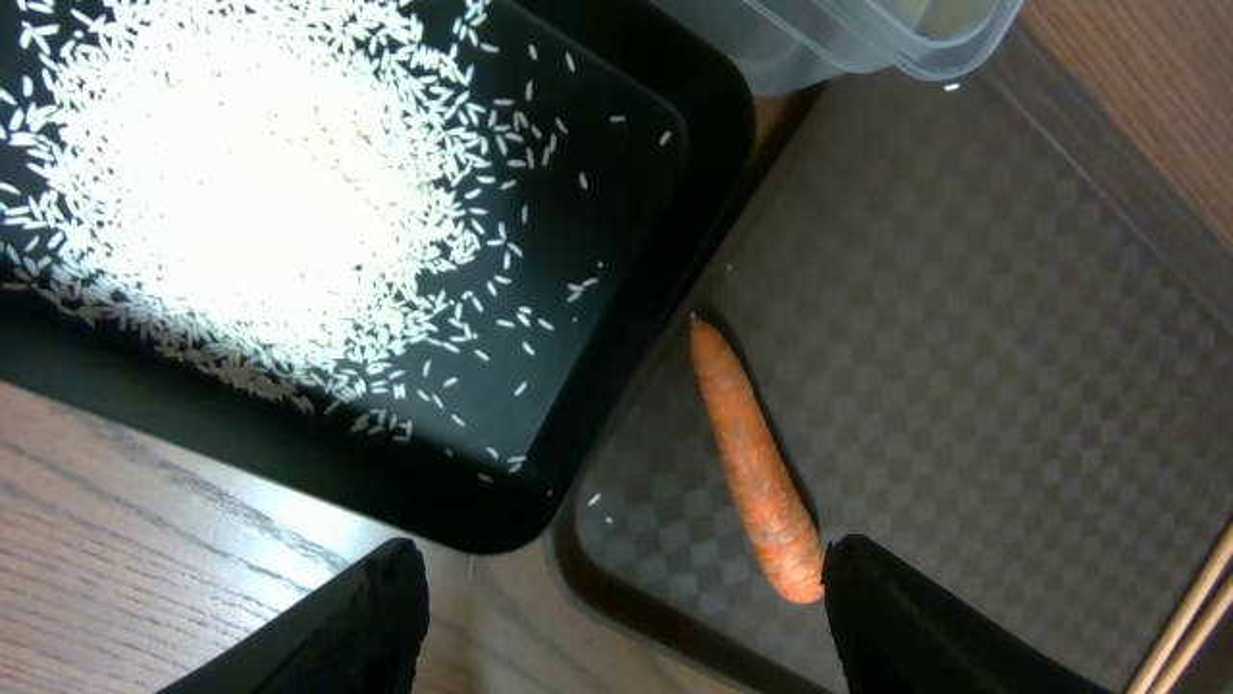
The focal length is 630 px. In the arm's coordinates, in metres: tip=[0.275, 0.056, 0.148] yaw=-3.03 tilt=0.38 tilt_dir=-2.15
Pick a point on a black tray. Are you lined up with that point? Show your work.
Black tray: at (661, 80)
Going straight down, the gripper lands at: (519, 369)
Error right in the picture ≈ 0.051 m
Error up in the picture ≈ 0.108 m
Picture right, in the arm's axes = (cos(yaw), sin(yaw)) = (cos(-3.03), sin(-3.03)) = (-0.994, -0.111)
Picture up, in the arm's axes = (-sin(yaw), cos(yaw)) = (0.111, -0.994)
Move = error right · picture right + error up · picture up = 0.051 · (-0.994, -0.111) + 0.108 · (0.111, -0.994) = (-0.039, -0.113) m
Goal = tip + move = (0.275, 0.056) + (-0.039, -0.113) = (0.236, -0.057) m
Distance to move = √((-0.039)² + (-0.113)²) = 0.120 m
Lined up (within 0.02 m)? 0.120 ≥ 0.02, so no
